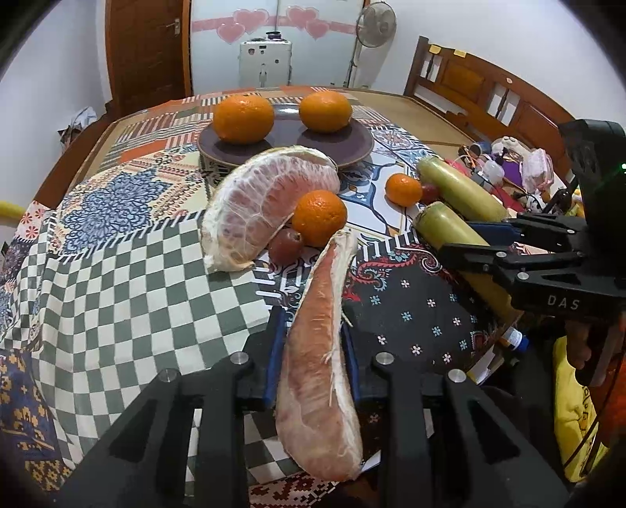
- distance camera to pixel (x=487, y=272): 120 millimetres
- distance camera to pixel (x=166, y=371): 64 millimetres
- distance camera to pixel (x=207, y=114): 763 millimetres
- distance camera to pixel (x=248, y=364): 73 millimetres
- distance camera to pixel (x=375, y=189): 217 millimetres
- distance camera to pixel (x=145, y=204): 182 millimetres
- pixel (x=243, y=127) z-depth: 209 millimetres
- range pixel (x=248, y=364) to pixel (x=375, y=189): 191 millimetres
